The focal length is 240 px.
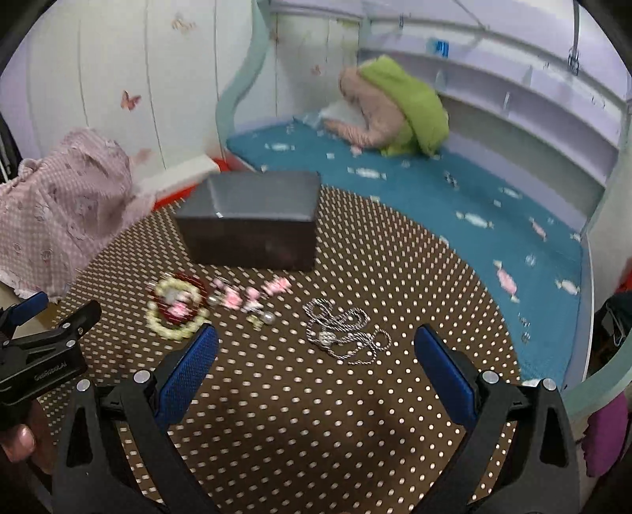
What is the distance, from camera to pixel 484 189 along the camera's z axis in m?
0.99

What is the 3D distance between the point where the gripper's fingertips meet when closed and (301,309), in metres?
0.10

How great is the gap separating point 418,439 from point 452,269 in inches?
7.58

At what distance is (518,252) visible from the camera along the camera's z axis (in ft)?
2.22

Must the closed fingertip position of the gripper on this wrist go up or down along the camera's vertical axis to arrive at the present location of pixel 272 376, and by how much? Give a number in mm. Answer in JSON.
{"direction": "down", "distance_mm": 59}

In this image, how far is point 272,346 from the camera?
7.78 inches

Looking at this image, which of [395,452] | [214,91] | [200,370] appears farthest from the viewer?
[214,91]

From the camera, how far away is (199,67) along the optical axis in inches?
36.84

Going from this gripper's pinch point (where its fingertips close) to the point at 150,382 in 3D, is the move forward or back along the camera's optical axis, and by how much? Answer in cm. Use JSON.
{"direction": "back", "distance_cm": 7.0}

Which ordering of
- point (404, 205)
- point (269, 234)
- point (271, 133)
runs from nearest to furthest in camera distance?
point (269, 234), point (404, 205), point (271, 133)

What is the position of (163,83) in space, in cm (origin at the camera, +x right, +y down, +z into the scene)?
(-82.7, -94.5, 87.3)

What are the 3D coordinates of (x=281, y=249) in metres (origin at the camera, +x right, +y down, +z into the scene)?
(-0.033, -0.008, 0.234)

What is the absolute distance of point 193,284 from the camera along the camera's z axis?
0.23 m

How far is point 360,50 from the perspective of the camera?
1.37m

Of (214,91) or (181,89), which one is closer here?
(181,89)

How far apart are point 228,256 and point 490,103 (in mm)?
1557

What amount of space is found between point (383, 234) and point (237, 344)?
21.3cm

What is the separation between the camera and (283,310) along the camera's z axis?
0.22m

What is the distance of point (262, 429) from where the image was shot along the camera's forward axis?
14.5 cm

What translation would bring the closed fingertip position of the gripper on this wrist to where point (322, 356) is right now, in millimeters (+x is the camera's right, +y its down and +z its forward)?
(4, 45, 62)

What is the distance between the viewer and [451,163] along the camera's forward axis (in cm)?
117.8

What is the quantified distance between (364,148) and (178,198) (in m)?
1.01

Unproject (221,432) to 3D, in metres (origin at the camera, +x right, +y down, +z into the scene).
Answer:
(-0.071, 0.132, 0.139)

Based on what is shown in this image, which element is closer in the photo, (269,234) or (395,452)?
(395,452)

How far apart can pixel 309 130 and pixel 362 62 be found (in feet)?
2.69

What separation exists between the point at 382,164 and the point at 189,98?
114.3 centimetres

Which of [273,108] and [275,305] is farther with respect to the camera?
[273,108]
